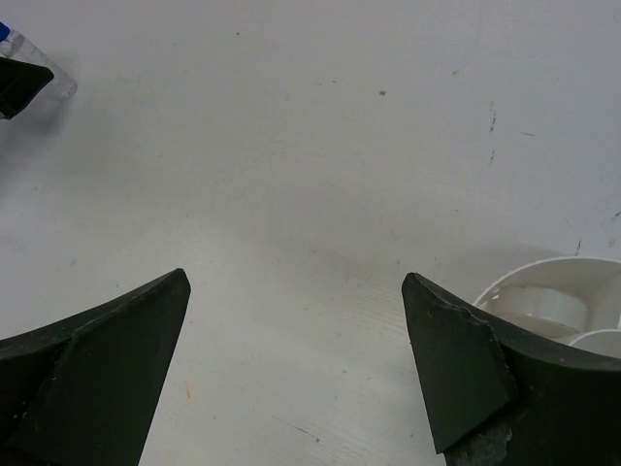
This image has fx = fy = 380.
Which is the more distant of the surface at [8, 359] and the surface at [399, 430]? The surface at [399, 430] is further away.
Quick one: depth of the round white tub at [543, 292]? I'd estimate 22.7 cm.
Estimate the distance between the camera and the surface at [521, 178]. 32.9 cm, roughly.
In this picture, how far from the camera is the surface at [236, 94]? About 43.4 cm from the camera.
